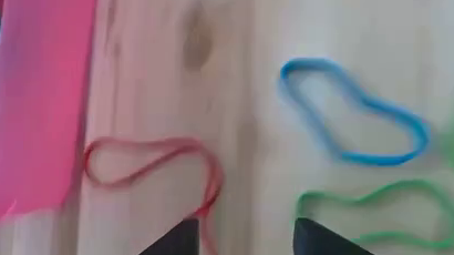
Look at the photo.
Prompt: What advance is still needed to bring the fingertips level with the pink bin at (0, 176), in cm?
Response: 4.6

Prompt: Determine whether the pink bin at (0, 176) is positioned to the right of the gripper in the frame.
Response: no

